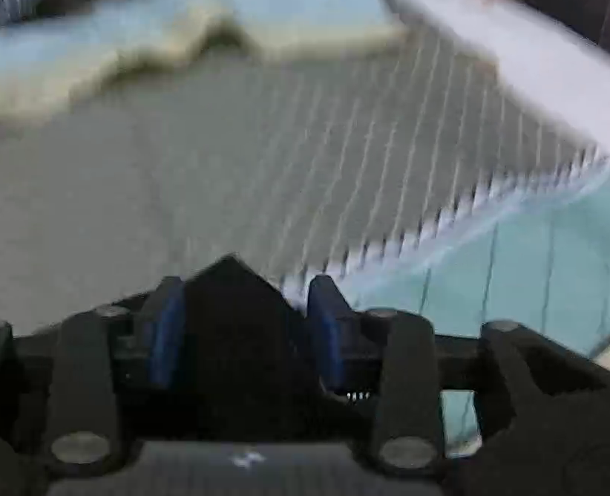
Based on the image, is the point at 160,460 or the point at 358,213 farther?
the point at 358,213

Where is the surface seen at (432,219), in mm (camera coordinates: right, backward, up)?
(53, -230, 11)

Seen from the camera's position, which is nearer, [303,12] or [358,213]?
[358,213]

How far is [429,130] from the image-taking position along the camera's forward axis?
266 millimetres

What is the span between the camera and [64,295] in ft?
0.66

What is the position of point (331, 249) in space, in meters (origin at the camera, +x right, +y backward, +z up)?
(0.010, -0.220, -0.001)

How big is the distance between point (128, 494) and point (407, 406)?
37mm

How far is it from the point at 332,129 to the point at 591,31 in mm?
272

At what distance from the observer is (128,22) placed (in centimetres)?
29.7

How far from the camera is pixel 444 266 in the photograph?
21.5cm

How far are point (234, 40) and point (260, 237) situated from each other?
140 millimetres

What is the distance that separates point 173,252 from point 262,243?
1.40 inches

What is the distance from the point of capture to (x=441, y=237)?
0.733 ft

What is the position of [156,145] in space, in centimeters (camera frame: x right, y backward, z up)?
(-7.0, -25.4, 4.8)

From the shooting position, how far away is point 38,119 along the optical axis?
26.3 cm

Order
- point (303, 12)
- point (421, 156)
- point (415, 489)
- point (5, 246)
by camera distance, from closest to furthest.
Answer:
point (415, 489) < point (5, 246) < point (421, 156) < point (303, 12)

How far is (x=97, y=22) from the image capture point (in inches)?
11.78

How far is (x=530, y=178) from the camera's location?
0.24 meters

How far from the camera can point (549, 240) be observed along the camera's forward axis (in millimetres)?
221

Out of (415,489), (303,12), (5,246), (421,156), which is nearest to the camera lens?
(415,489)

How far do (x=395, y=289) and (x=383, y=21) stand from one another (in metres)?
0.19

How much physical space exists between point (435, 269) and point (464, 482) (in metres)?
0.16

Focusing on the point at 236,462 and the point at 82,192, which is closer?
the point at 236,462
